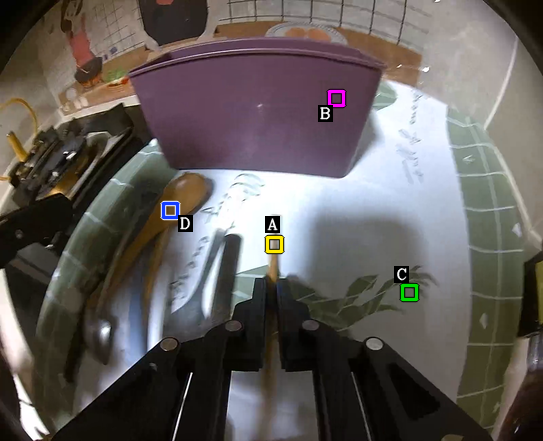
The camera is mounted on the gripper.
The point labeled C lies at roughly 0.122 m from the camera.
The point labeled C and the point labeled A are 0.106 m apart.
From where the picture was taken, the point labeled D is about 0.151 m away.
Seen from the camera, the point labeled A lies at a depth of 0.145 m.
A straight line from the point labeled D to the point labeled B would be 0.145 m long.
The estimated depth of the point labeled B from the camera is 0.108 m.
